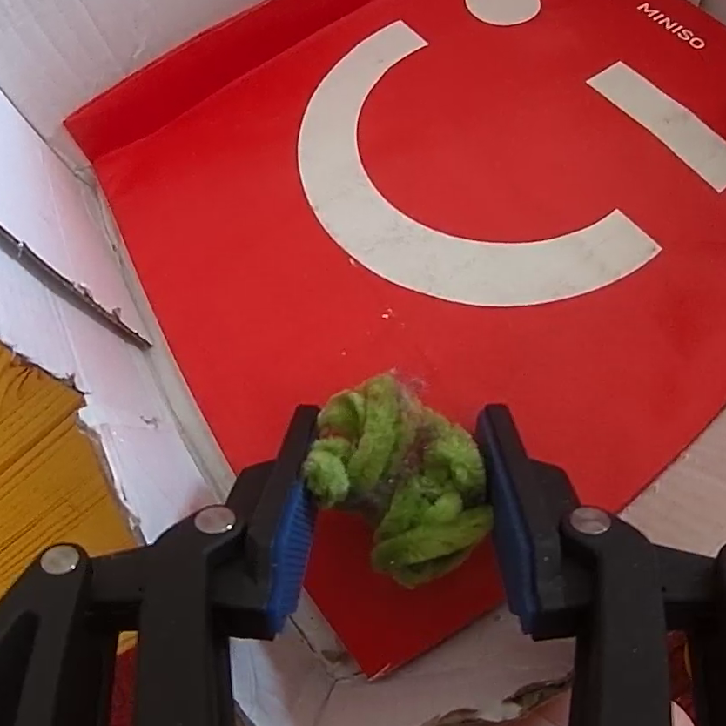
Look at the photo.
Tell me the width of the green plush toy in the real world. 2.6 cm
